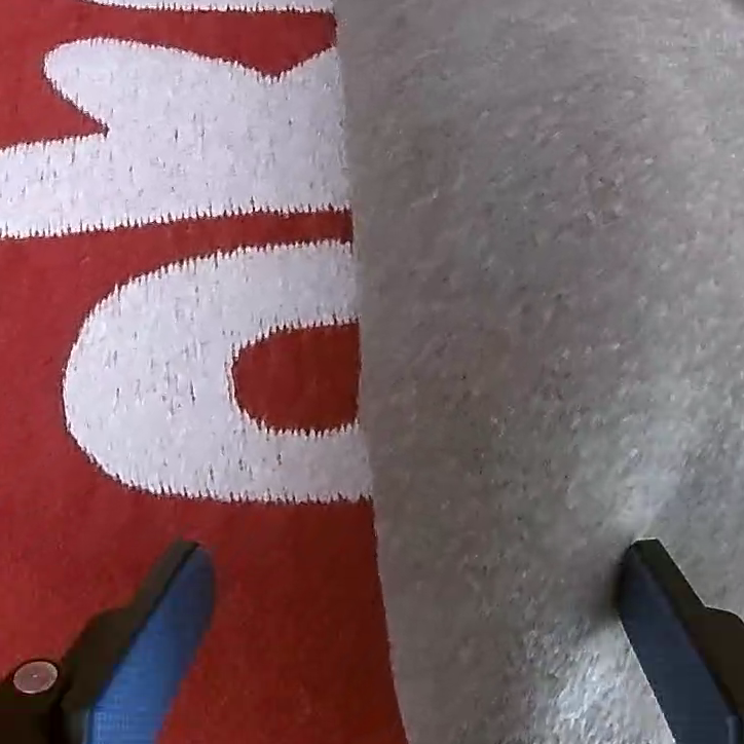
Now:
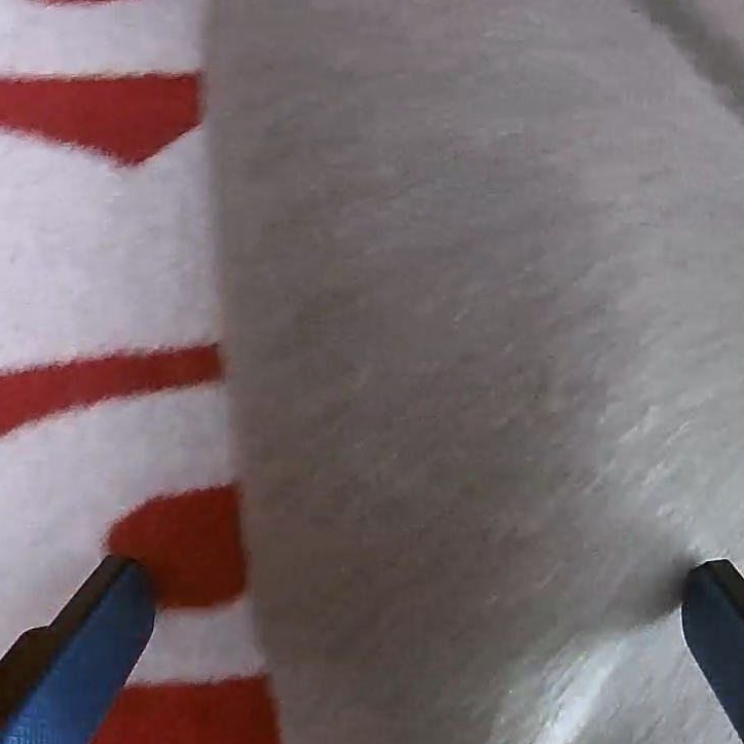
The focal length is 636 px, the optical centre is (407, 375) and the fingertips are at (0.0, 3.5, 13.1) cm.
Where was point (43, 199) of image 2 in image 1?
[197, 99]
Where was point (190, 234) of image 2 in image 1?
[323, 130]
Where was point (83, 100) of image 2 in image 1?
[230, 28]
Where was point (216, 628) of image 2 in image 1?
[329, 451]
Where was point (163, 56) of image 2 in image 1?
out of view
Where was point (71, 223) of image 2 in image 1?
[221, 117]
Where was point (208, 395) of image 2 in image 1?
[336, 249]
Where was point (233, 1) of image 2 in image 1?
out of view
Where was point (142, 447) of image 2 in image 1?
[276, 288]
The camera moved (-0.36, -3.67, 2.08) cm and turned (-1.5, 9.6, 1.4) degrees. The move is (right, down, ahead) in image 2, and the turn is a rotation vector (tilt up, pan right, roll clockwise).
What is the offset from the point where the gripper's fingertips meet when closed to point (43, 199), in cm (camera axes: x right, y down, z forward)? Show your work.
In image 1: (197, 99)
Lens distortion: too large to triangulate
Depth: about 11.3 cm
Right of the camera: about -7.6 cm
Down from the camera: about -3.6 cm
Offset = (right, down, depth) - fingertips = (-7.6, -3.6, 11.3) - (0.0, 3.5, 13.1) = (-7.6, -7.1, -1.8) cm
If I closed now, would that point be between the fingertips? no
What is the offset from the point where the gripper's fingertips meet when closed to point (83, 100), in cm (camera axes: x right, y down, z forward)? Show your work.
In image 1: (230, 28)
Lens distortion: too large to triangulate
Depth: about 11.6 cm
Right of the camera: about -7.1 cm
Down from the camera: about -6.0 cm
Offset = (right, down, depth) - fingertips = (-7.1, -6.0, 11.6) - (0.0, 3.5, 13.1) = (-7.1, -9.5, -1.5) cm
If I closed now, would that point be between the fingertips? no
